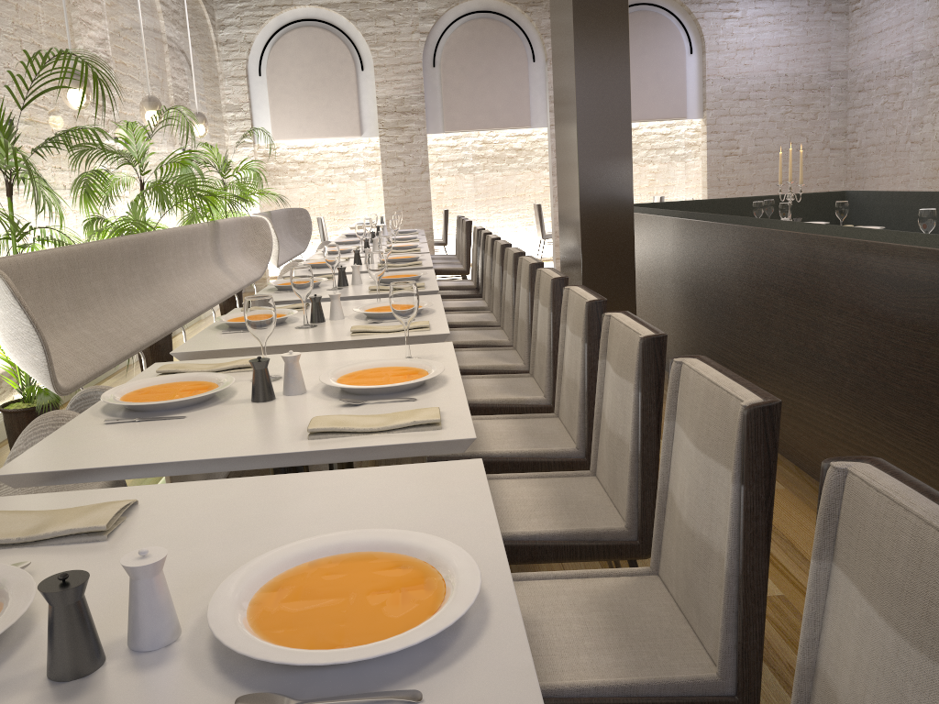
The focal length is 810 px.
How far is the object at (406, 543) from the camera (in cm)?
97.2
